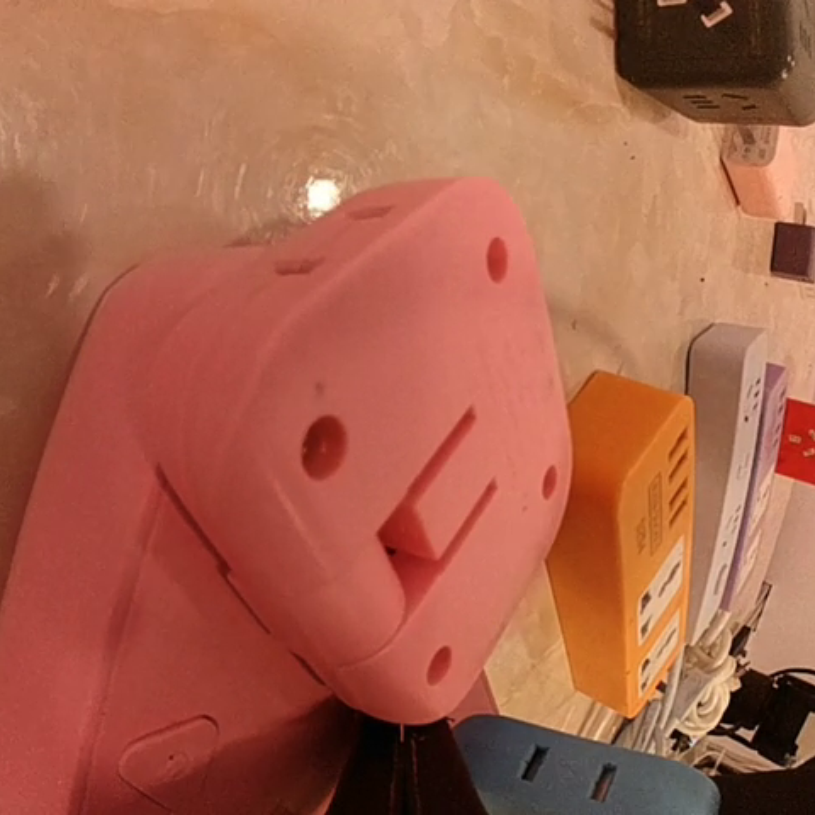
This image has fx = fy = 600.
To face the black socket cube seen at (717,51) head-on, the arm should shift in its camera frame up.
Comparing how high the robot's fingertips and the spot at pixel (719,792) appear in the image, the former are higher.
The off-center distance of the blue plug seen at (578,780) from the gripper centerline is 3.0 cm to the right.
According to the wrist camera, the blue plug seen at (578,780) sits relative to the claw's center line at 0.6 cm down.
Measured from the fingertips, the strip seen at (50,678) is 5.9 cm away.
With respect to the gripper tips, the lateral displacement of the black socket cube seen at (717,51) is 9.1 cm to the right.
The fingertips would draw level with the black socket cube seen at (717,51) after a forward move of 9.9 cm.
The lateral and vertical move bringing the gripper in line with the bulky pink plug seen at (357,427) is 0.5 cm to the left and 6.0 cm up.
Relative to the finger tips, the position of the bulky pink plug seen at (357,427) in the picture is higher.
